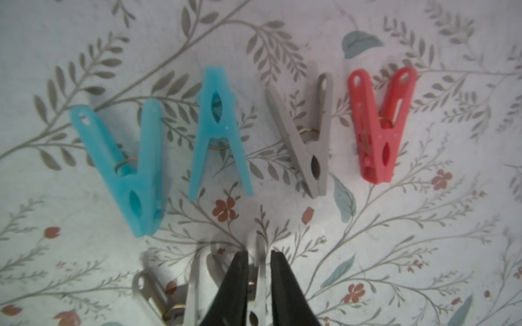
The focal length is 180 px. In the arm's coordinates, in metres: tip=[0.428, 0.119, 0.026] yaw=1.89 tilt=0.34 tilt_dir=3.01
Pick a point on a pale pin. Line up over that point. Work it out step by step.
Pale pin: at (260, 270)
Spot straight below the gripper: (256, 249)
Gap right in the picture ≈ 0.001 m
Gap up in the picture ≈ -0.009 m
Picture right, in the arm's axes = (cos(yaw), sin(yaw)) = (cos(1.89), sin(1.89)) = (-0.314, 0.949)
Picture up, in the arm's axes = (-sin(yaw), cos(yaw)) = (-0.949, -0.314)
Move = gap right * picture right + gap up * picture up = 0.001 * (-0.314, 0.949) + (-0.009) * (-0.949, -0.314) = (0.008, 0.004) m
Goal = tip + move = (0.428, 0.119) + (0.008, 0.004) = (0.436, 0.123) m
Distance to move = sqrt(0.008^2 + 0.004^2) = 0.009 m
Already lined up (within 0.02 m)? 0.009 < 0.02, so yes
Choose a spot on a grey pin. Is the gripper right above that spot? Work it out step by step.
Grey pin: at (312, 152)
Spot straight below the gripper: (256, 249)
Gap right in the picture ≈ 0.024 m
Gap up in the picture ≈ 0.054 m
Picture right, in the arm's axes = (cos(yaw), sin(yaw)) = (cos(1.89), sin(1.89)) = (-0.314, 0.949)
Picture up, in the arm's axes = (-sin(yaw), cos(yaw)) = (-0.949, -0.314)
Move = gap right * picture right + gap up * picture up = 0.024 * (-0.314, 0.949) + 0.054 * (-0.949, -0.314) = (-0.059, 0.006) m
Goal = tip + move = (0.428, 0.119) + (-0.059, 0.006) = (0.369, 0.125) m
Distance to move = sqrt((-0.059)^2 + 0.006^2) = 0.059 m
Lined up (within 0.02 m)? 0.059 >= 0.02, so no
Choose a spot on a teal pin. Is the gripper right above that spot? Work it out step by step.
Teal pin: at (133, 169)
Spot straight below the gripper: (256, 249)
Gap right in the picture ≈ -0.058 m
Gap up in the picture ≈ 0.048 m
Picture right, in the arm's axes = (cos(yaw), sin(yaw)) = (cos(1.89), sin(1.89)) = (-0.314, 0.949)
Picture up, in the arm's axes = (-sin(yaw), cos(yaw)) = (-0.949, -0.314)
Move = gap right * picture right + gap up * picture up = -0.058 * (-0.314, 0.949) + 0.048 * (-0.949, -0.314) = (-0.027, -0.070) m
Goal = tip + move = (0.428, 0.119) + (-0.027, -0.070) = (0.401, 0.049) m
Distance to move = sqrt((-0.027)^2 + (-0.070)^2) = 0.075 m
Lined up (within 0.02 m)? 0.075 >= 0.02, so no
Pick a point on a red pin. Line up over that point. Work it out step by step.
Red pin: at (381, 126)
Spot straight below the gripper: (256, 249)
Gap right in the picture ≈ 0.064 m
Gap up in the picture ≈ 0.066 m
Picture right, in the arm's axes = (cos(yaw), sin(yaw)) = (cos(1.89), sin(1.89)) = (-0.314, 0.949)
Picture up, in the arm's axes = (-sin(yaw), cos(yaw)) = (-0.949, -0.314)
Move = gap right * picture right + gap up * picture up = 0.064 * (-0.314, 0.949) + 0.066 * (-0.949, -0.314) = (-0.083, 0.040) m
Goal = tip + move = (0.428, 0.119) + (-0.083, 0.040) = (0.345, 0.159) m
Distance to move = sqrt((-0.083)^2 + 0.040^2) = 0.092 m
Already lined up (within 0.02 m)? 0.092 >= 0.02, so no
